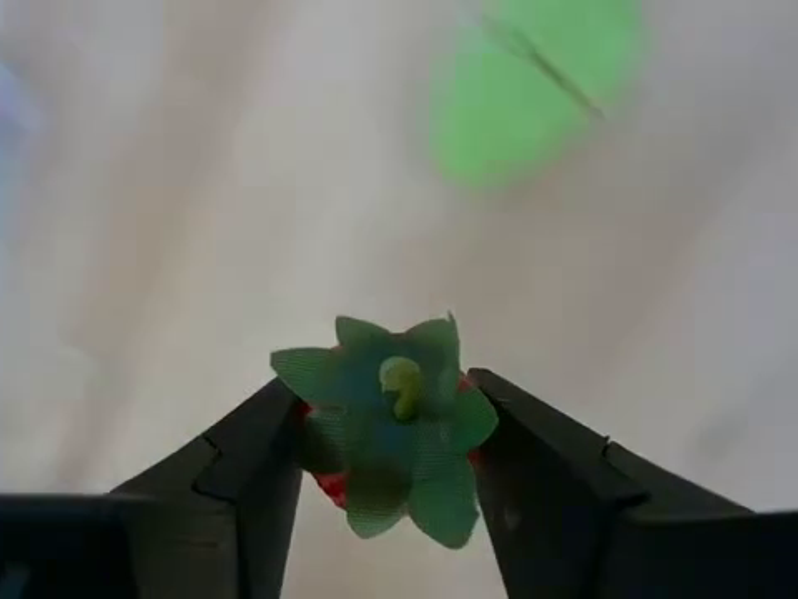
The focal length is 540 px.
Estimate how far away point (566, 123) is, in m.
0.206
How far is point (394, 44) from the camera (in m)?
0.217
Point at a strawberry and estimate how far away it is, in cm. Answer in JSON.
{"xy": [384, 423], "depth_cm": 8.6}
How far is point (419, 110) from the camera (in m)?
0.218
